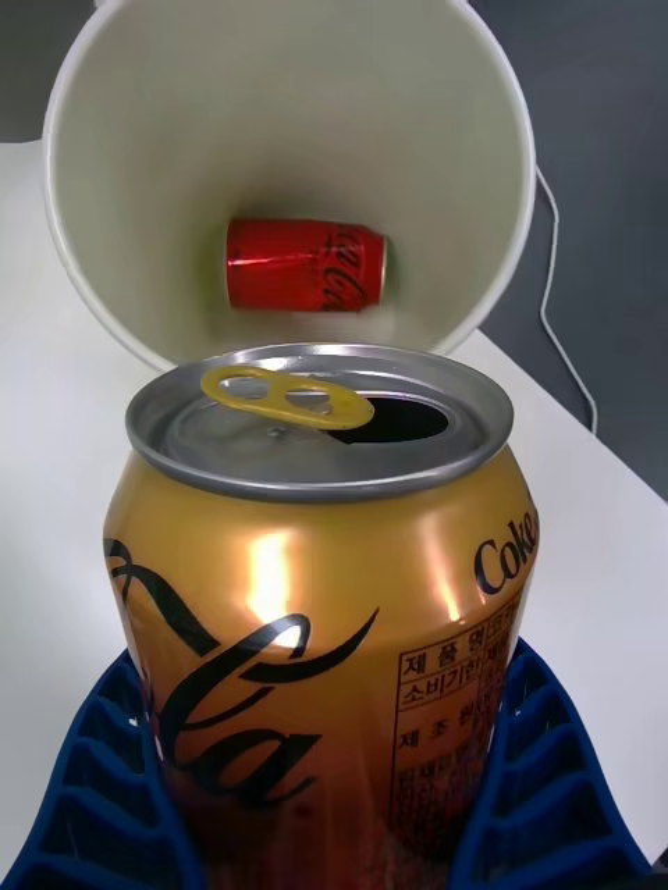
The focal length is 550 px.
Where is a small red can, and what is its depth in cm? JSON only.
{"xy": [258, 264], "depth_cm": 39.5}
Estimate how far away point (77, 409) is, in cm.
44.6
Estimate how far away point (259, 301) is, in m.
0.41
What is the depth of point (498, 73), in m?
0.23
